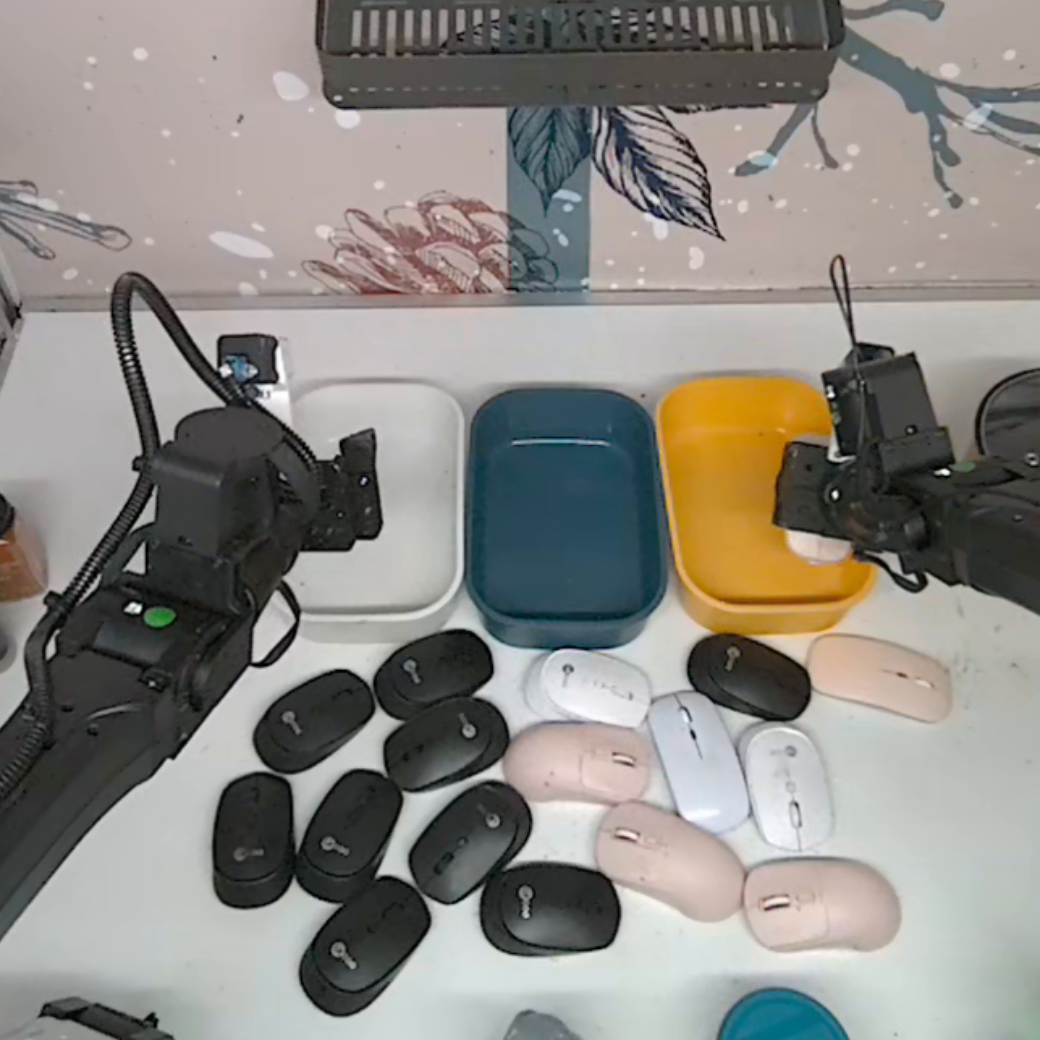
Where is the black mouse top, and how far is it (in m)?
(434, 670), 0.940 m
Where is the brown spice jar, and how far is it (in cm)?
(7, 555), 96.7 cm
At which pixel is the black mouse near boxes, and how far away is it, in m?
(730, 670), 0.928 m
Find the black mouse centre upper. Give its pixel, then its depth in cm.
(450, 741), 89.6 cm
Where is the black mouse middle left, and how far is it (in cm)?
(353, 814), 87.0 cm
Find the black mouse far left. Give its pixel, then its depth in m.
(254, 815), 0.864 m
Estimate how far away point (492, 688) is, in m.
0.949
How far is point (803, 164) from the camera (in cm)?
116.9
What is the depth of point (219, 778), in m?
0.905
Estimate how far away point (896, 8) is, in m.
1.034
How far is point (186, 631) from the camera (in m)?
0.594
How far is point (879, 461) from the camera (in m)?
0.754
